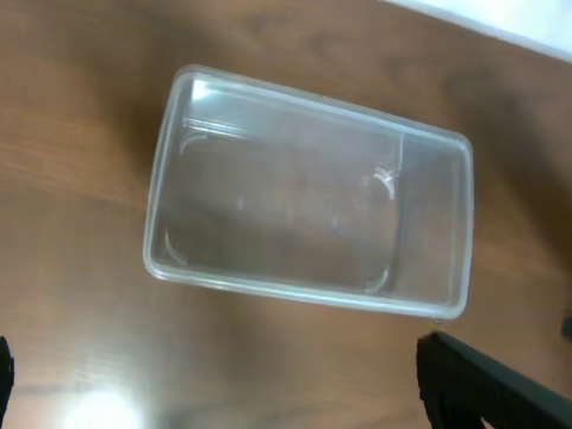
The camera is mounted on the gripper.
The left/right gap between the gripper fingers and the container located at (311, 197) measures 0.10 metres to the right.
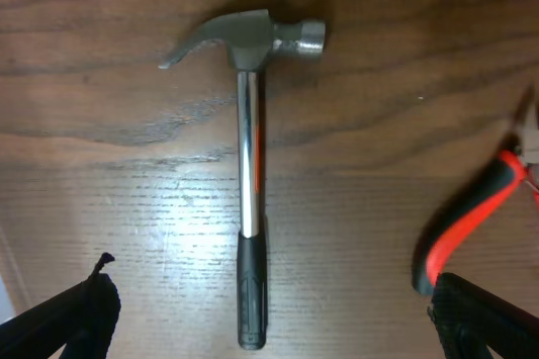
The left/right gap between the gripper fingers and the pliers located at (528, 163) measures 0.11 metres to the right.
